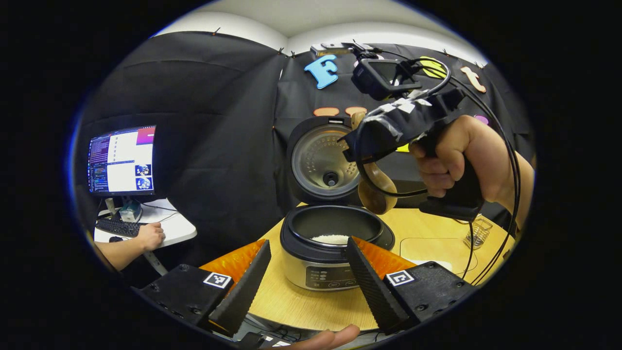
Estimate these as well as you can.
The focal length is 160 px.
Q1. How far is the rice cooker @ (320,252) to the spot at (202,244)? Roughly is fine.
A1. About 0.83 m, straight-line.

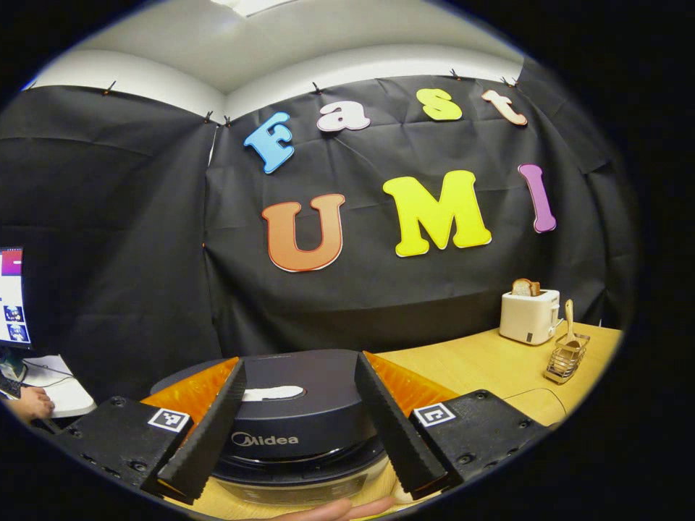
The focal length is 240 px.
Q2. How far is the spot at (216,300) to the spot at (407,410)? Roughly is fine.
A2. About 0.86 m, straight-line.

